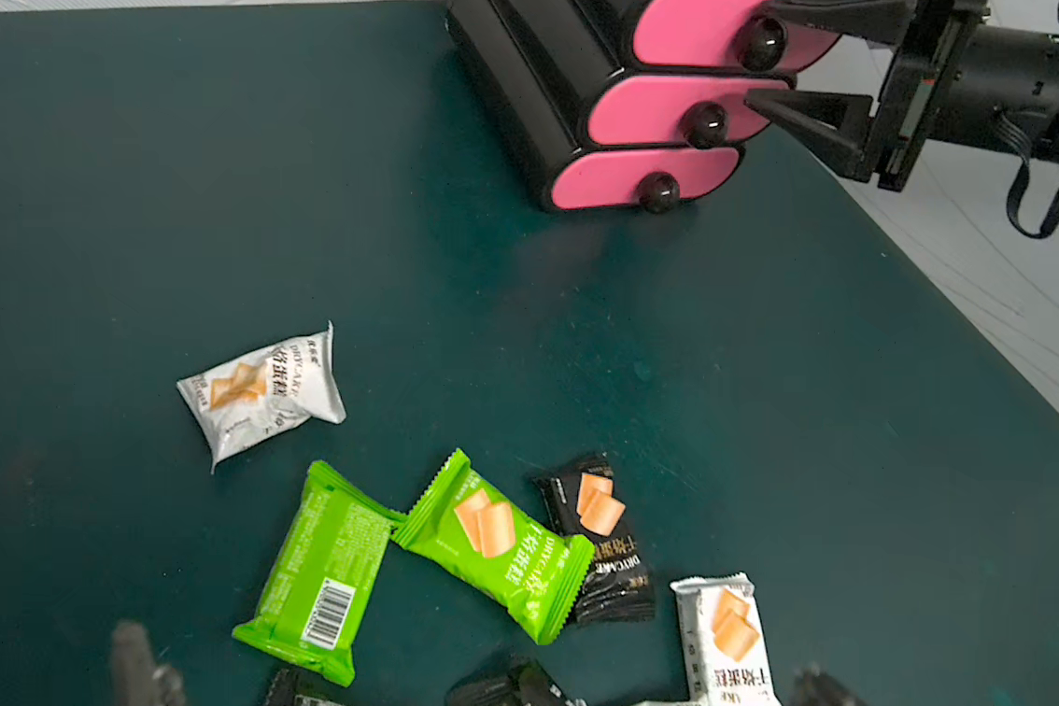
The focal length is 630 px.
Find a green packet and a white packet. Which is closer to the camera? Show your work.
Green packet: pixel (317, 588), depth ≈ 27.1 cm
White packet: pixel (261, 394), depth ≈ 30.2 cm
Depths: 27.1 < 30.2
Closer: green packet
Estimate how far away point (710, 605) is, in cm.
32.8
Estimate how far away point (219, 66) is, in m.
0.44
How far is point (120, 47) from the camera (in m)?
0.42
